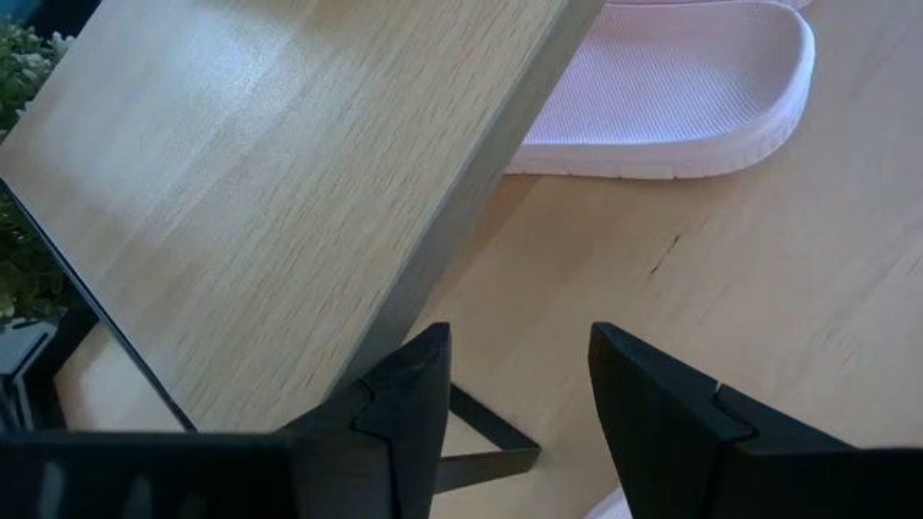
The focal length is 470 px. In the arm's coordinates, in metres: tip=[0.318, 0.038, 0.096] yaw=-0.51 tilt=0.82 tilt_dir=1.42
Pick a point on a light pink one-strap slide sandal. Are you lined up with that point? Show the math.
Light pink one-strap slide sandal: pixel (668, 92)
Going straight down, the gripper lands at: (578, 399)
Offset right in the image ≈ 0.057 m
Offset up in the image ≈ 0.133 m
Image right, in the arm's axes = (cos(yaw), sin(yaw)) = (cos(-0.51), sin(-0.51)) = (0.873, -0.488)
Image up, in the arm's axes = (-sin(yaw), cos(yaw)) = (0.488, 0.873)
Move = offset right × image right + offset up × image up = 0.057 × (0.873, -0.488) + 0.133 × (0.488, 0.873) = (0.115, 0.088) m
New position = tip + move = (0.318, 0.038) + (0.115, 0.088) = (0.433, 0.126) m
Length of the move = √(0.115² + 0.088²) = 0.145 m
Lined up (within 0.02 m)? 0.145 ≥ 0.02, so no
